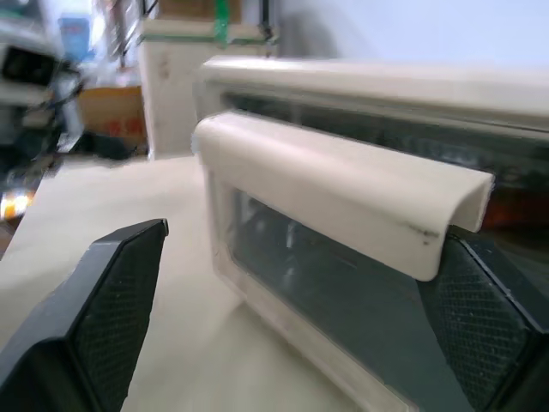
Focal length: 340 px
Which one is less deep in the scene, the handle located at x=343, y=197 or the point at x=62, y=298? Return JSON.
=> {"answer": "point at x=62, y=298"}
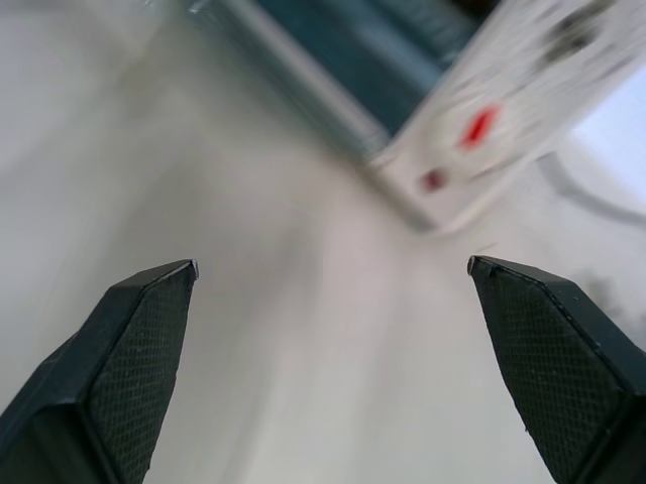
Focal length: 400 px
Which one is less deep in the scene, the point at x=571, y=383 or the knob panel located at x=485, y=132? Return JSON.
=> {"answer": "point at x=571, y=383"}
